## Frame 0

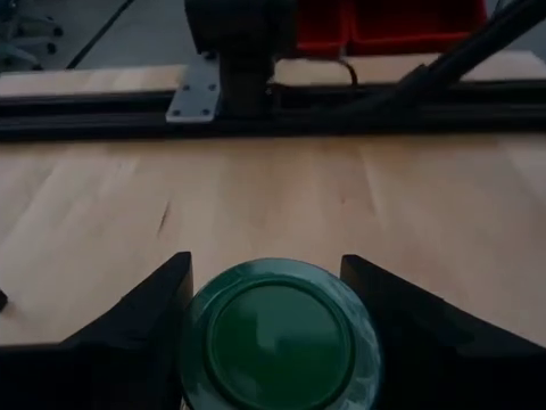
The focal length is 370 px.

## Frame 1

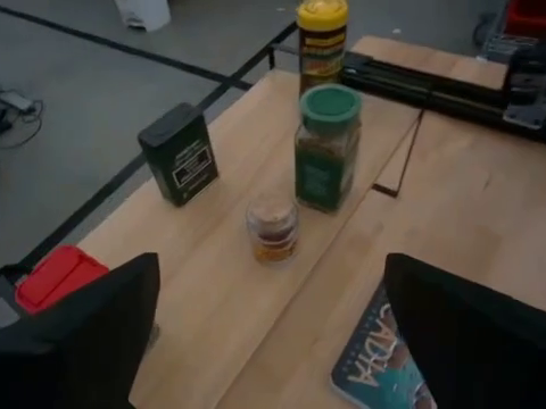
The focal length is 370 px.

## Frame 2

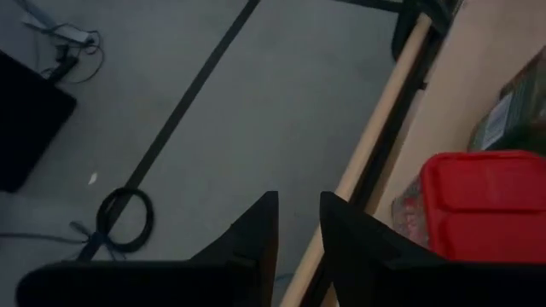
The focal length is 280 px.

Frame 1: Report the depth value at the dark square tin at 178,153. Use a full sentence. The camera is separated from the dark square tin at 178,153 by 12.4in.
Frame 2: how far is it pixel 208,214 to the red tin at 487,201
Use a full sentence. The actual distance between pixel 208,214 and the red tin at 487,201 is close to 47.3in.
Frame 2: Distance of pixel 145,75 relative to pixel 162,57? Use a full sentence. The distance of pixel 162,57 from pixel 145,75 is about 5.8in.
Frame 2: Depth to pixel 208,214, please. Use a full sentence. The camera's distance to pixel 208,214 comes out to 48.1in.
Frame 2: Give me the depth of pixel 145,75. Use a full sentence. The depth at pixel 145,75 is 63.5in.
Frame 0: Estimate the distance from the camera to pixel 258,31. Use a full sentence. Pixel 258,31 lies at roughly 11.9in from the camera.
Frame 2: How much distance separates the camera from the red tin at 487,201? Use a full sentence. As far as I can tell, the red tin at 487,201 is 4.2in from the camera.
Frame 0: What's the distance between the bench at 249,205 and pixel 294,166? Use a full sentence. The distance separating the bench at 249,205 and pixel 294,166 is roughly 2.5in.
